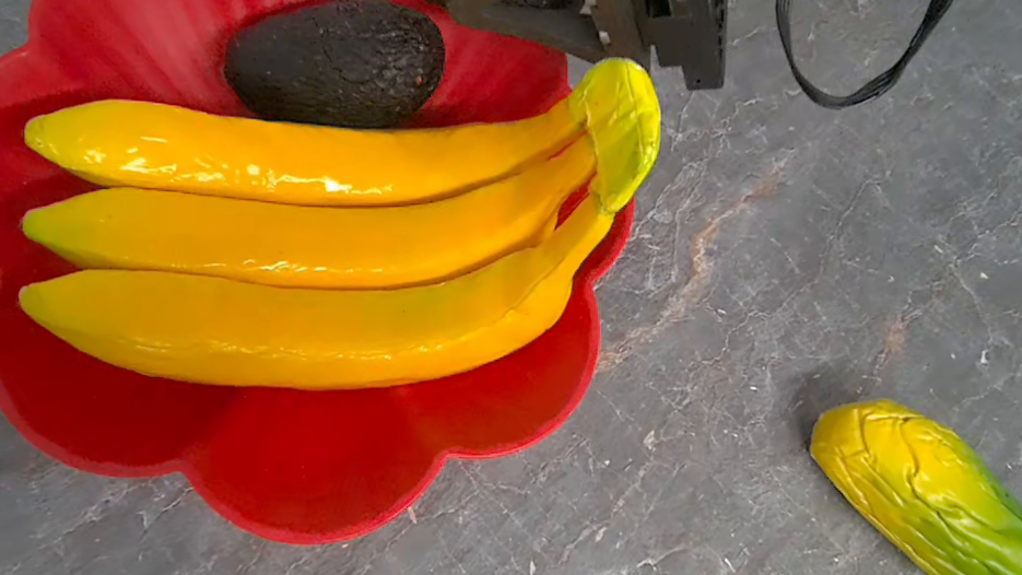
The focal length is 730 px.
<question>Relative to where the black avocado at <339, 61> is in the frame, is the yellow-green fruit at <907, 471> up or down?</question>
<answer>down</answer>
<question>Toward which side of the frame must the yellow-green fruit at <907, 471> be moved to get to the black avocado at <339, 61>? Say left or right.</question>
<answer>left</answer>
<question>Looking at the picture, would you say the red flower-shaped fruit bowl at <309, 467> is left or right of the yellow-green fruit at <907, 471>?</question>
<answer>left</answer>
